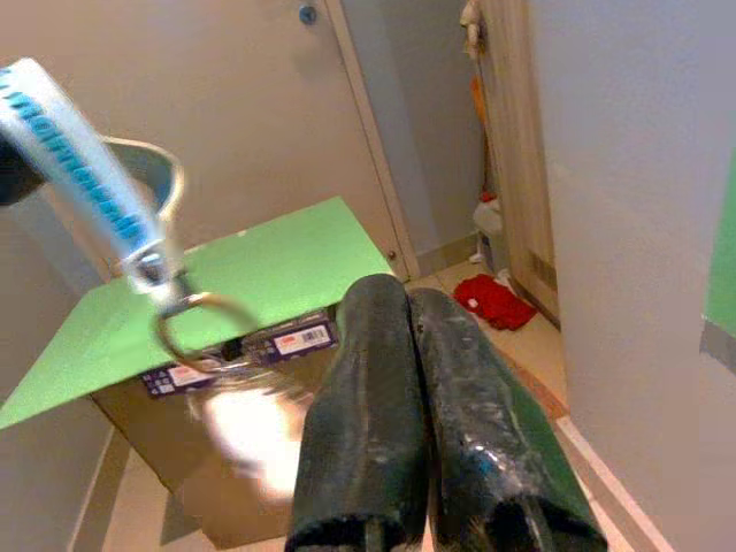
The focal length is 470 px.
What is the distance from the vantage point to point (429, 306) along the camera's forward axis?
0.274ft

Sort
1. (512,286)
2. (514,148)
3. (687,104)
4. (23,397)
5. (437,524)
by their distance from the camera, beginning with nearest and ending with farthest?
(437,524) → (687,104) → (23,397) → (514,148) → (512,286)

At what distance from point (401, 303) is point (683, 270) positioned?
50.1 centimetres

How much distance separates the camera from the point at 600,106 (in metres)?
0.512

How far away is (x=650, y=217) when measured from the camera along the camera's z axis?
495 mm

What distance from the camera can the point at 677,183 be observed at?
44.2 cm

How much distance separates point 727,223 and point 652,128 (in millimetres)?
116

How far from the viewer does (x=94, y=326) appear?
2.857 feet

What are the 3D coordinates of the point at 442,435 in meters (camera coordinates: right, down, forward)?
(0.010, 0.021, 0.060)

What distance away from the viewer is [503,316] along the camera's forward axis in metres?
1.229

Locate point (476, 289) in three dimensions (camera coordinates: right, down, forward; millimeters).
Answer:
(318, 53, 1339)

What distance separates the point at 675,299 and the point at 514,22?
23.88 inches

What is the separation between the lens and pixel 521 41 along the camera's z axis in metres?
0.854

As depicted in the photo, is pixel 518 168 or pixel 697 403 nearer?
pixel 697 403

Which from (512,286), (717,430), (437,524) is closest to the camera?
(437,524)

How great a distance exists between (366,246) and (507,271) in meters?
0.647

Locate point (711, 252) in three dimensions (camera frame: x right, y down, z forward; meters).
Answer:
(0.322, -0.017, 0.431)

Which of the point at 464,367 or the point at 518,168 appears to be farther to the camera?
the point at 518,168

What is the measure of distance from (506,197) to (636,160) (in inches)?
25.84

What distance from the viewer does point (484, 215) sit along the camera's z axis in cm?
133.8

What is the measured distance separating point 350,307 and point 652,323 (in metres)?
0.585

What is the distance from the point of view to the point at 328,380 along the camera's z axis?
0.067 meters

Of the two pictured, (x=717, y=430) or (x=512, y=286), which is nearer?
(x=717, y=430)
